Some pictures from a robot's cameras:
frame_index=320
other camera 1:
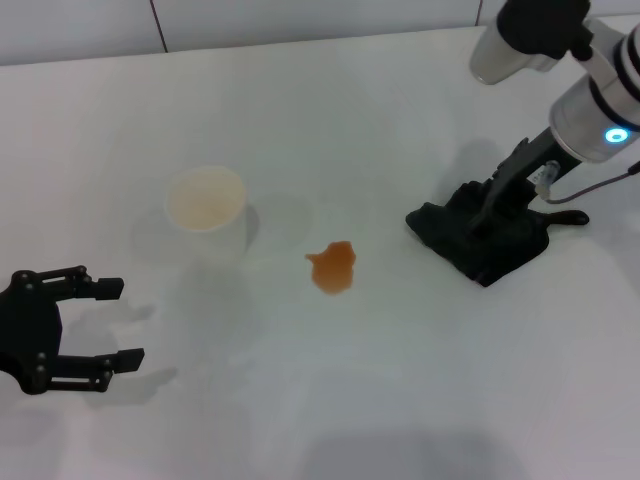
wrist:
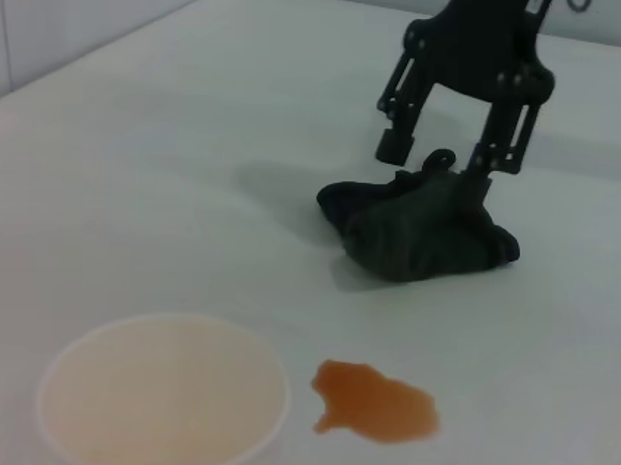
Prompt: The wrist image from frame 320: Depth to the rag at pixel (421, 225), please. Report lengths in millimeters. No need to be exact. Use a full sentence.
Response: The depth of the rag at pixel (421, 225) is 480 mm.

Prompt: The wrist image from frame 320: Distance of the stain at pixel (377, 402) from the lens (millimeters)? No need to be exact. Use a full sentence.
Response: The stain at pixel (377, 402) has a depth from the camera of 389 mm.

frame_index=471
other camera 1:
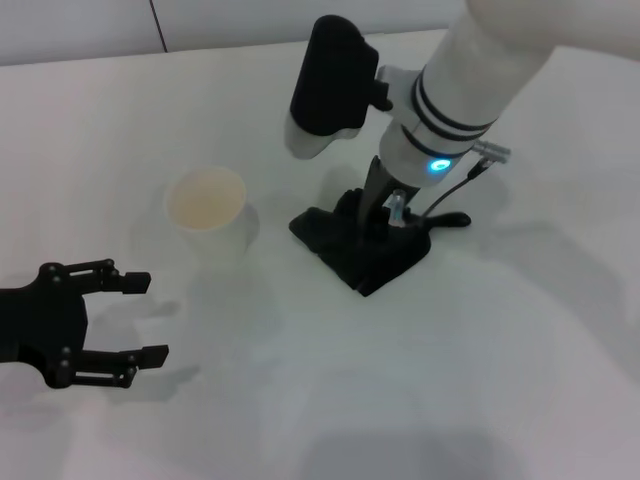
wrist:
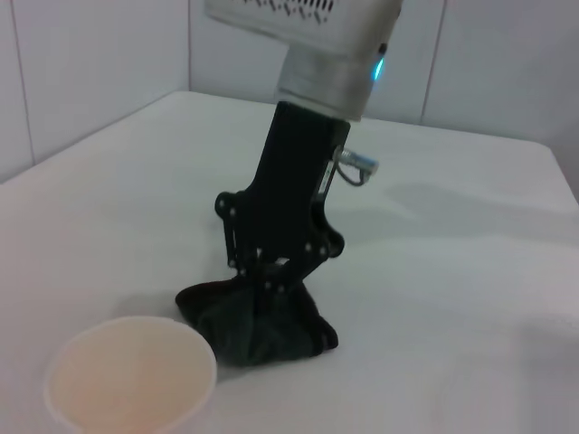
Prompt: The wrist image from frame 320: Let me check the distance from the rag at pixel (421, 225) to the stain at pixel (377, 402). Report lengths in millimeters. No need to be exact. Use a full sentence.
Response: Taking depth into account, the rag at pixel (421, 225) and the stain at pixel (377, 402) are 123 mm apart.

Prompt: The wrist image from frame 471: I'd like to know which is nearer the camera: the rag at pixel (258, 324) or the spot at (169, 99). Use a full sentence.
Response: Of the two, the rag at pixel (258, 324) and the spot at (169, 99), the one nearest the camera is the rag at pixel (258, 324).

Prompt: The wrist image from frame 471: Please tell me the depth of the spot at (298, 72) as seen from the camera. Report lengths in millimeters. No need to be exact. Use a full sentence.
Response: The distance between the camera and the spot at (298, 72) comes out to 312 mm.

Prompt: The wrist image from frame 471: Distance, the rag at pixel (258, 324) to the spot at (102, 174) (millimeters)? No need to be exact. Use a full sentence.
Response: The actual distance between the rag at pixel (258, 324) and the spot at (102, 174) is close to 333 mm.

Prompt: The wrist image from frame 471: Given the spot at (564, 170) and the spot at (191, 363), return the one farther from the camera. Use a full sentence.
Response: Comparing how far the spot at (564, 170) and the spot at (191, 363) are from the camera, the farther is the spot at (564, 170).

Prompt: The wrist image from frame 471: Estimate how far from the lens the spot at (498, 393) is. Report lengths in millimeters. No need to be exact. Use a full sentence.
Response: The camera is separated from the spot at (498, 393) by 368 mm.

